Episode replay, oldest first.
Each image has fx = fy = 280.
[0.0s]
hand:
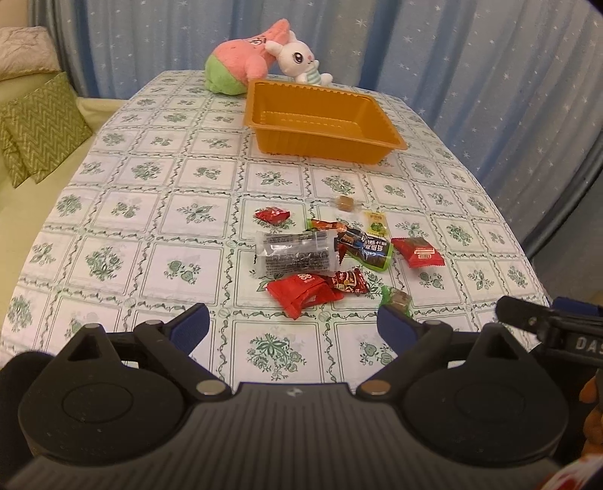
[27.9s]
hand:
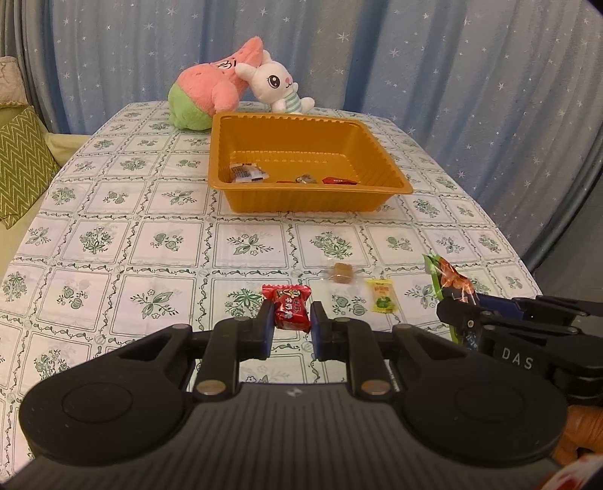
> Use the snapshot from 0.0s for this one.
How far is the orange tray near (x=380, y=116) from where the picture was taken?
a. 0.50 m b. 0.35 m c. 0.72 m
a
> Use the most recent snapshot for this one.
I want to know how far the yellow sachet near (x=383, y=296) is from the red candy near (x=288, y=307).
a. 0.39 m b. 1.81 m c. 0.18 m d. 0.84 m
c
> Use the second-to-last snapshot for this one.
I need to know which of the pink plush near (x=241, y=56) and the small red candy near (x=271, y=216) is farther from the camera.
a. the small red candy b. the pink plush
b
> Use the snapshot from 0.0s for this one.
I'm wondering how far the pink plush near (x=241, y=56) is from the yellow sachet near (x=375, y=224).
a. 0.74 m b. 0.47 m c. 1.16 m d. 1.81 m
b
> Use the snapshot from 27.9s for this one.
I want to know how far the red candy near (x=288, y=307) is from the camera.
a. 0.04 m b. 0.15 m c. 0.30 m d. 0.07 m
b
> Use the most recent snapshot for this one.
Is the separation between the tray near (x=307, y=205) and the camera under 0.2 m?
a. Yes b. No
b
